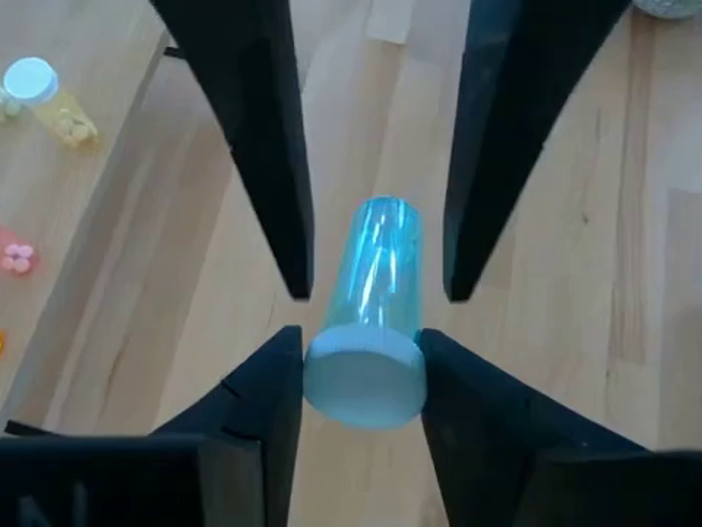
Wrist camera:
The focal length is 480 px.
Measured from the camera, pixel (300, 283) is 10.5 centimeters away.
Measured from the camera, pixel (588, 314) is 44.7 centimeters away.
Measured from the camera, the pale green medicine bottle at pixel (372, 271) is 11.5 centimeters away.
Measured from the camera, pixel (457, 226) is 9.8 centimeters away.
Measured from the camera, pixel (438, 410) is 9.0 centimeters away.
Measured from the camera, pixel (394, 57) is 52.2 centimeters away.
